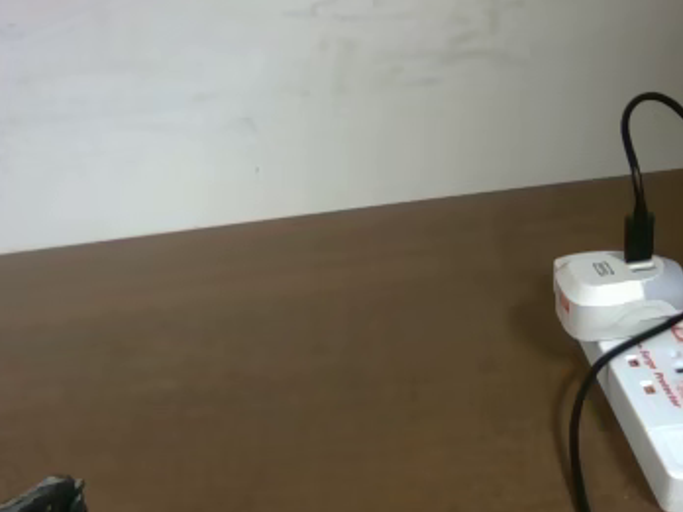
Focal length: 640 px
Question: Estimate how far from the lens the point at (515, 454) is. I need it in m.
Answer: 0.321 m

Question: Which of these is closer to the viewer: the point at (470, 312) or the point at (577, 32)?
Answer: The point at (470, 312)

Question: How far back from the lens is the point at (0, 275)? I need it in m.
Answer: 0.616 m

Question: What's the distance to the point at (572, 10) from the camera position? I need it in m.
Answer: 0.541 m

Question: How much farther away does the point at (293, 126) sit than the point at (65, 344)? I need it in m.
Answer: 0.105 m

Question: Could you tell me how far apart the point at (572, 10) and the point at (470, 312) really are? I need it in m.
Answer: 0.292 m

